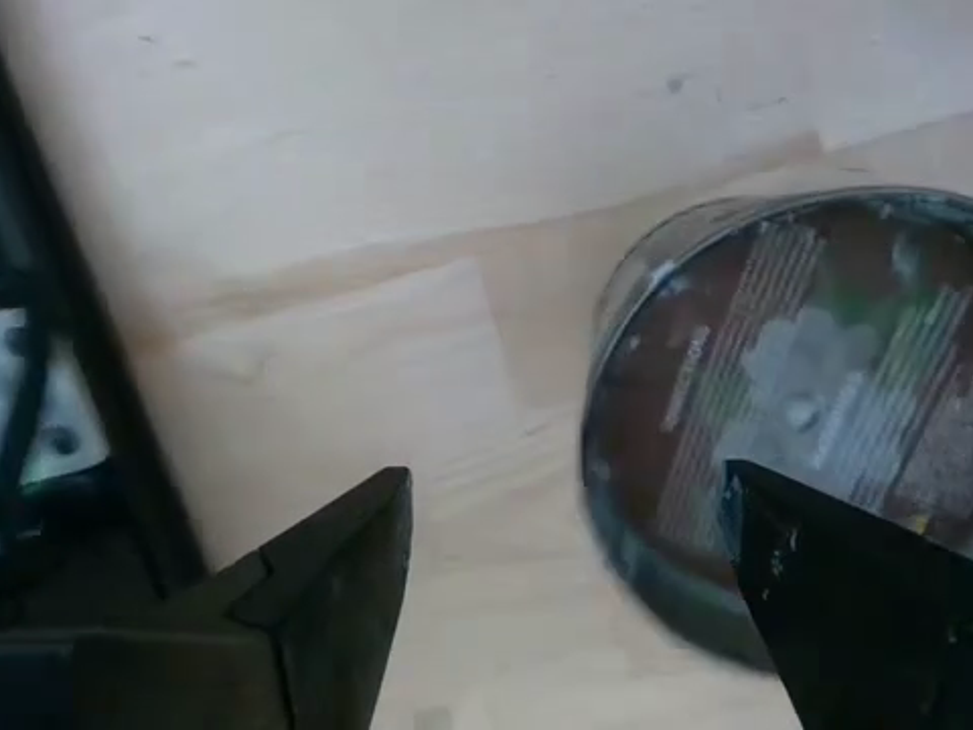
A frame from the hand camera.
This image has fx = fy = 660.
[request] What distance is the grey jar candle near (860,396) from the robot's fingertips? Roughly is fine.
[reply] 50mm
